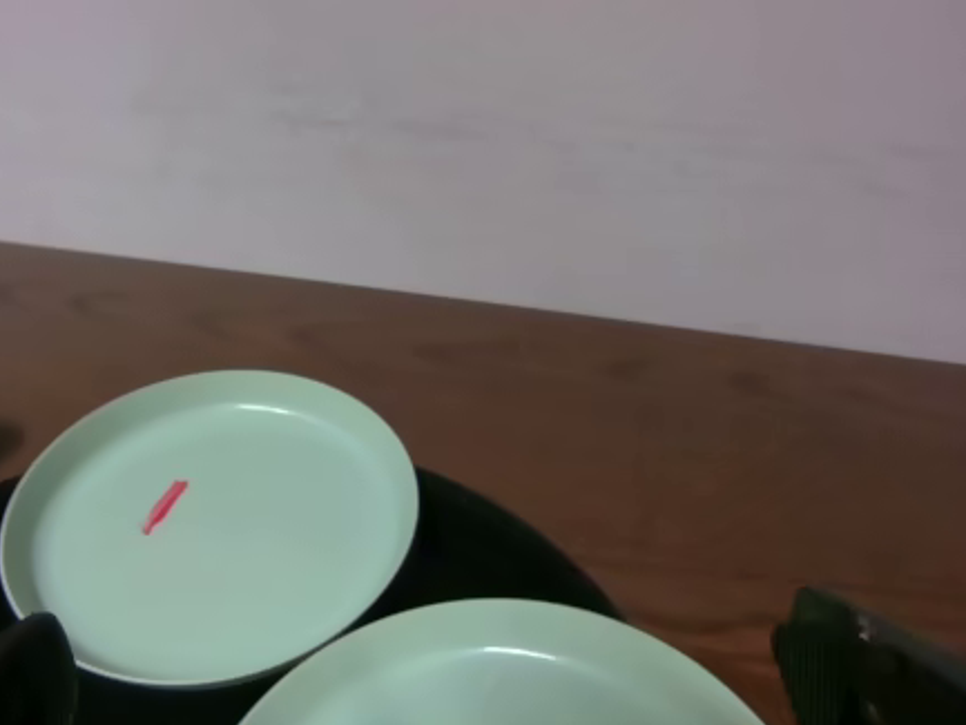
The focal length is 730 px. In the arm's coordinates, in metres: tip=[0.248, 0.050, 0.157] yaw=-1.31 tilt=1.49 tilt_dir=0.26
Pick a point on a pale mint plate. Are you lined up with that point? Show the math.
Pale mint plate: at (213, 520)
Spot straight below the gripper: below the picture
Gap right in the picture ≈ -0.090 m
Gap up in the picture ≈ 0.204 m
Picture right, in the arm's axes = (cos(yaw), sin(yaw)) = (cos(-1.31), sin(-1.31)) = (0.258, -0.966)
Picture up, in the arm's axes = (-sin(yaw), cos(yaw)) = (0.966, 0.258)
Move = gap right · picture right + gap up · picture up = -0.090 · (0.258, -0.966) + 0.204 · (0.966, 0.258) = (0.174, 0.140) m
Target = tip + move = (0.248, 0.050) + (0.174, 0.140) = (0.422, 0.190) m
Length of the move = √(0.174² + 0.140²) = 0.223 m
Lined up (within 0.02 m)? 0.223 ≥ 0.02, so no
